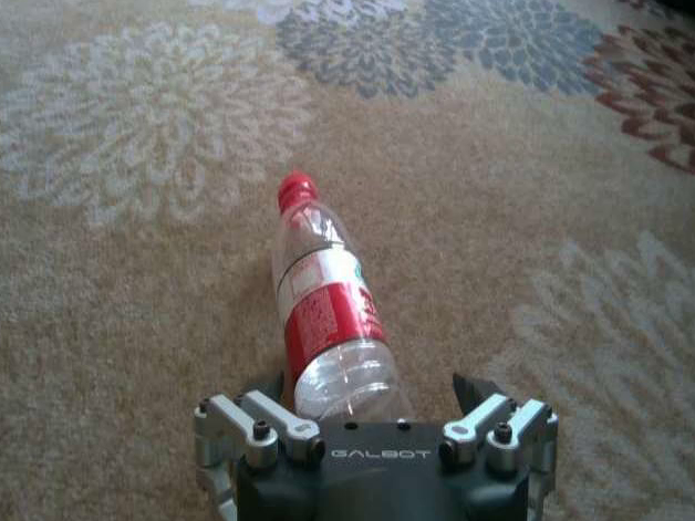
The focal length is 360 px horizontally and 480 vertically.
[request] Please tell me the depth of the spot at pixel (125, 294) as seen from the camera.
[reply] It's roughly 10.5 in from the lens.
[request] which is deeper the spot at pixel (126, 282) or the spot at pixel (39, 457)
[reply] Looks like the spot at pixel (126, 282).
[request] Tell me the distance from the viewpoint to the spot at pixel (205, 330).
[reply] Estimated at 10.1 in.
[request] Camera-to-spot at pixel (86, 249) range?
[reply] I'd say 11.2 in.
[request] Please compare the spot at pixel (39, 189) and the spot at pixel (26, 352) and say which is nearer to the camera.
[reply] The spot at pixel (26, 352) is the nearer one.
